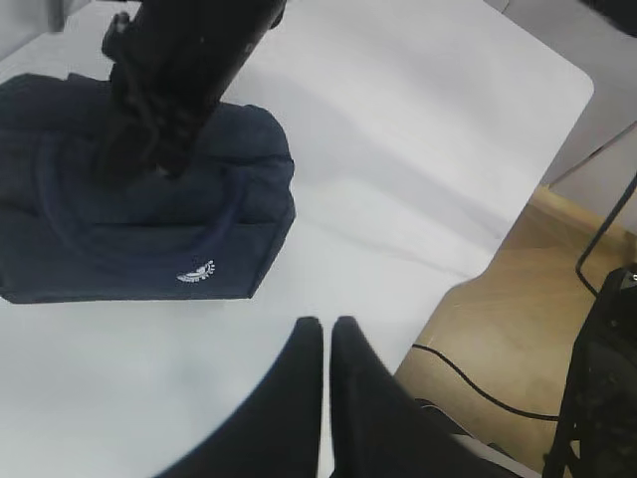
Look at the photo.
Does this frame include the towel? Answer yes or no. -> no
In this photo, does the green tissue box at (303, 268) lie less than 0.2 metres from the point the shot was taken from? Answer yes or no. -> not in frame
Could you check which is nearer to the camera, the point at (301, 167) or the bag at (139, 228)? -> the bag at (139, 228)
